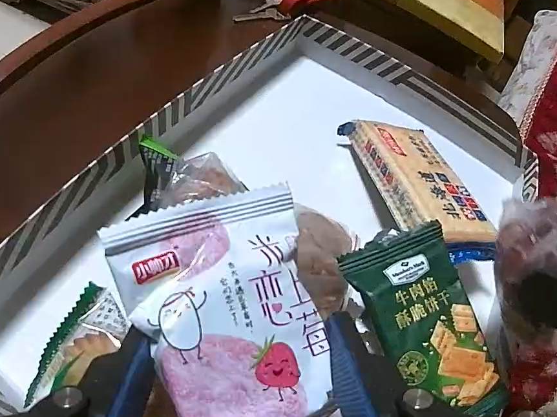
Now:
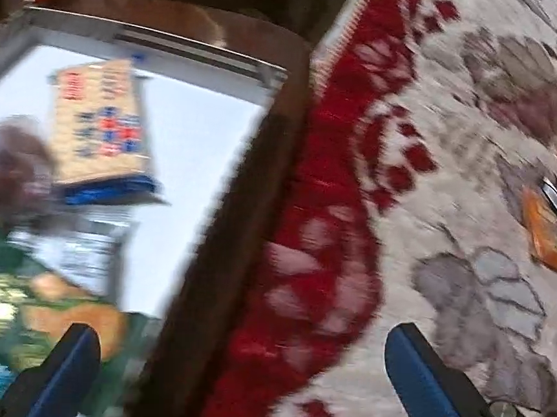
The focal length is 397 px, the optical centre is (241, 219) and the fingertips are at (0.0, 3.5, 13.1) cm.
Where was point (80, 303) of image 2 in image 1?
[473, 347]
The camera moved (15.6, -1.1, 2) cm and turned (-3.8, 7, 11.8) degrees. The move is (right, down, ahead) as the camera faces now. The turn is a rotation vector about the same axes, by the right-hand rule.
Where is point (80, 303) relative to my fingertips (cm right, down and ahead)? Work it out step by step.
In image 1: (473, 347)
Lens distortion: too large to triangulate
Depth ≈ 15.4 cm
Right of the camera ≈ -6.7 cm
Down from the camera ≈ 3.5 cm
Offset = (right, down, depth) - fingertips = (-6.7, 3.5, 15.4) - (0.0, 3.5, 13.1) = (-6.7, 0.0, 2.3) cm
Between the fingers? no
